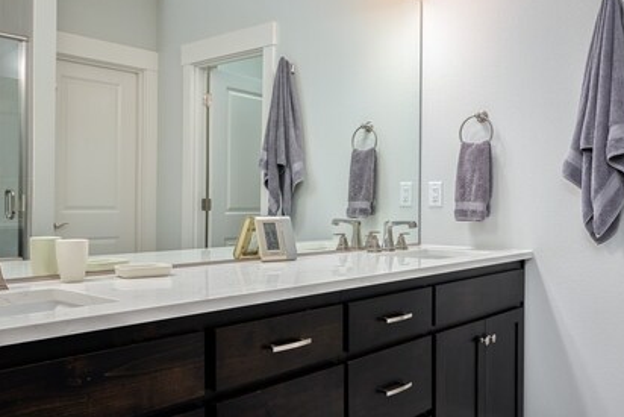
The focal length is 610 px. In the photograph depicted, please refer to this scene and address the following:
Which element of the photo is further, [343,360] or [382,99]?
[382,99]

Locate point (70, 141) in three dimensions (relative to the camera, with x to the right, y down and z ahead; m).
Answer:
(-0.64, -0.18, 1.64)

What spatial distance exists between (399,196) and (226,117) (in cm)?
104

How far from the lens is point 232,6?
206cm

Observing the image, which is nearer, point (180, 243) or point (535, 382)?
point (180, 243)

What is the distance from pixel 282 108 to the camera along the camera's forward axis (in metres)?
2.28

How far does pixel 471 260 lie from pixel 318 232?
63 centimetres

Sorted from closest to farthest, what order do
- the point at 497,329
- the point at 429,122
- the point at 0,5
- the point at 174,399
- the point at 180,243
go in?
the point at 174,399
the point at 0,5
the point at 180,243
the point at 497,329
the point at 429,122

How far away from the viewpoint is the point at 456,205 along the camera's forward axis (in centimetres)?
267

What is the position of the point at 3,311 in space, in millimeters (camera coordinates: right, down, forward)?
(-646, 216, 1301)

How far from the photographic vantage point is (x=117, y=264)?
1.71 meters

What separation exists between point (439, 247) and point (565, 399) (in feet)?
2.62

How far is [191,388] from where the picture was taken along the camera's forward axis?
1232mm

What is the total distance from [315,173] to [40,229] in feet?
3.65

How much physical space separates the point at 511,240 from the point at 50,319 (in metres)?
2.01

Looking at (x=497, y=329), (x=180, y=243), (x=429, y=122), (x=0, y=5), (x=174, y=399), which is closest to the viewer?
(x=174, y=399)

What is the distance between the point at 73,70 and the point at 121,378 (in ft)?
2.98

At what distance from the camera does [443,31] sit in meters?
2.79

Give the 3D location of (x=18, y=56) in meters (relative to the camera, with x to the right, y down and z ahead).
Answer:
(-0.73, -0.38, 1.54)

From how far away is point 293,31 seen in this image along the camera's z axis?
7.57 feet

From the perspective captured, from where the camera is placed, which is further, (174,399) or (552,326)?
(552,326)

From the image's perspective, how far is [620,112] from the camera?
217 cm

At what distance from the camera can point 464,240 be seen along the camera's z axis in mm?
2730
